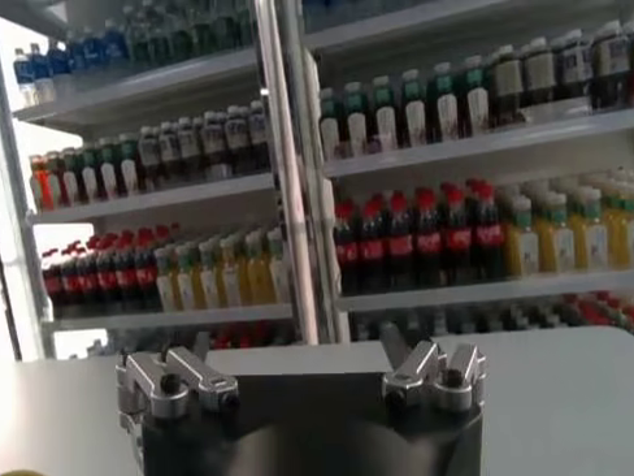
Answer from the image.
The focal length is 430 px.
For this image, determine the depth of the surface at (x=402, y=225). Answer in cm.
The camera is 111.3cm from the surface at (x=402, y=225).
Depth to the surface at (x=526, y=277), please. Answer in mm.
Depth: 1056mm.
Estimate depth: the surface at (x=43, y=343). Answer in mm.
About 2105mm from the camera.
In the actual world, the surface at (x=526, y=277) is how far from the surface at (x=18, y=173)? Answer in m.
I'd say 2.270m.
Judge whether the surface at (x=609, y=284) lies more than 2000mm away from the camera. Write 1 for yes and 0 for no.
0
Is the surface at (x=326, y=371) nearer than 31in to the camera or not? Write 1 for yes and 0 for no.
1
